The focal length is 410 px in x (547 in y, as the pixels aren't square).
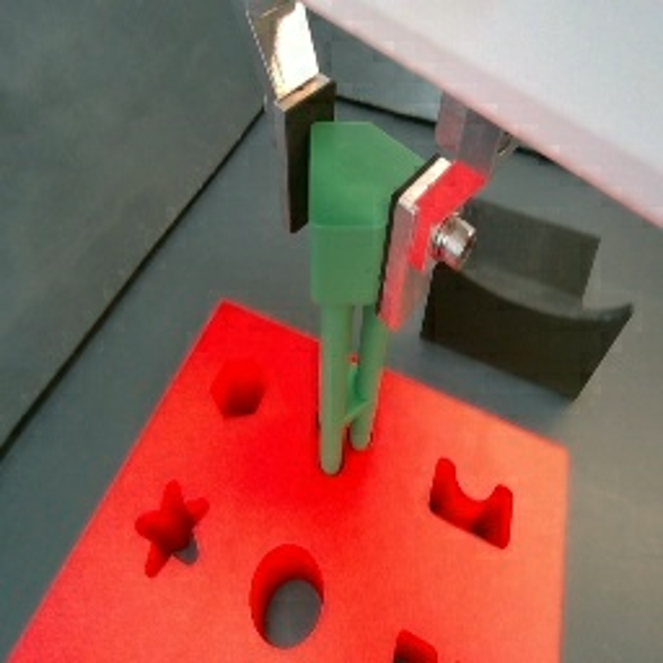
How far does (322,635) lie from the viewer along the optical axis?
184mm

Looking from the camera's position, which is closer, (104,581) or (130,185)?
(104,581)

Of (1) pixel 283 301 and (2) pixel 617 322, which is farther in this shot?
(1) pixel 283 301

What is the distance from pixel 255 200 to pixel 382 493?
277 millimetres

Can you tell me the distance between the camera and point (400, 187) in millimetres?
112

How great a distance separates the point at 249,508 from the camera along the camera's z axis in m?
0.212

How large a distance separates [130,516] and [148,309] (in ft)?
0.552

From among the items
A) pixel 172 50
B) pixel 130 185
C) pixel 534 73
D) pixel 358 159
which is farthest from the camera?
pixel 172 50

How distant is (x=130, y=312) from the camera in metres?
0.345

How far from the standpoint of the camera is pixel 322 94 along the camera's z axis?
0.131 metres

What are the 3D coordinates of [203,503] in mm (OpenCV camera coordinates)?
(-65, 69, 219)

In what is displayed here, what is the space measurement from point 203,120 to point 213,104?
0.023m

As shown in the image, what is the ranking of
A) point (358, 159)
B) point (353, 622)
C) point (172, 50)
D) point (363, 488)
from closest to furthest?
1. point (358, 159)
2. point (353, 622)
3. point (363, 488)
4. point (172, 50)

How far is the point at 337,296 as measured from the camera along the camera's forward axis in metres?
0.129

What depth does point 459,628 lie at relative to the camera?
0.603 ft

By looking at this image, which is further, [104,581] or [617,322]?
[617,322]

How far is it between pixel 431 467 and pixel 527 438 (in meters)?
0.058

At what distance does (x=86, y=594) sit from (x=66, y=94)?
30.3 cm

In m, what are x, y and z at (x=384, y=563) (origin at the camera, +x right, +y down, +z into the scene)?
(0.030, 0.084, 0.198)

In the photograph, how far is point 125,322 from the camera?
1.116 ft

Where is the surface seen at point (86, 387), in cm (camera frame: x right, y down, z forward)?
(-18.3, 3.1, 31.0)

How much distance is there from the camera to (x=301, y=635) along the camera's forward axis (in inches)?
8.71
